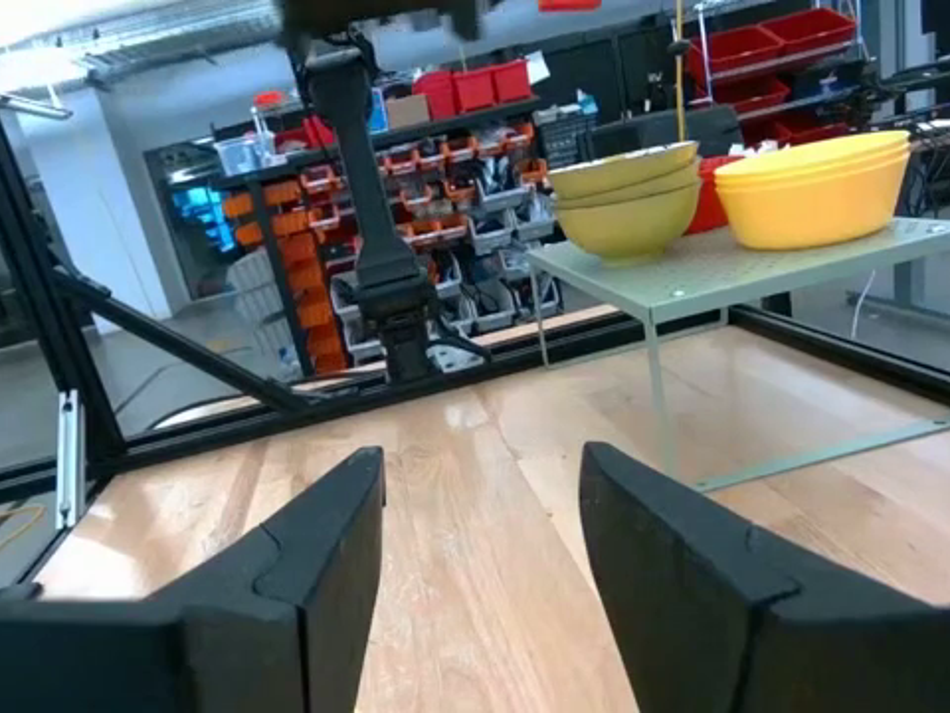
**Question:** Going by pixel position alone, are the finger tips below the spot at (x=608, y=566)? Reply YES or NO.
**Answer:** NO.

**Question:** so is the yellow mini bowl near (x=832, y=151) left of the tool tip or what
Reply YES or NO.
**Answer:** NO

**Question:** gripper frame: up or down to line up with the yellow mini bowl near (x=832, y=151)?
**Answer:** It's up in the gripper's frame.

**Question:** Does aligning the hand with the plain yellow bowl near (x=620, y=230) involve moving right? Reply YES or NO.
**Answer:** YES

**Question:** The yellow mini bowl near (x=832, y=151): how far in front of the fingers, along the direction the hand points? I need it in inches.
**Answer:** The yellow mini bowl near (x=832, y=151): 12.8 inches.

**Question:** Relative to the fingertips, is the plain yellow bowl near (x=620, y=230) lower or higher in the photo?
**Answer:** In the photo, the plain yellow bowl near (x=620, y=230) appears higher than the fingertips.

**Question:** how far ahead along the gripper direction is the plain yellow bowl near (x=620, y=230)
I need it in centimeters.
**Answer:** 39.4 centimeters forward.

